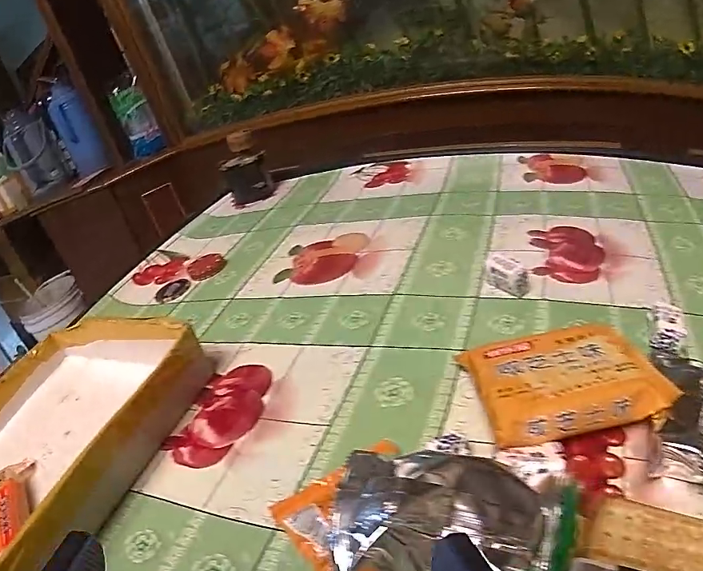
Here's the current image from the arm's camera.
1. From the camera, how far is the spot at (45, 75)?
61.7 in
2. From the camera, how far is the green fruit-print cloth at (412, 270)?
15.0 in
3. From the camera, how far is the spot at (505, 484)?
6.6 in
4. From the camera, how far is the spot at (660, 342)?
9.8 in
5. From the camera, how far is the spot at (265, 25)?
48.0 in
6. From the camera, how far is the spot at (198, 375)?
12.2 in
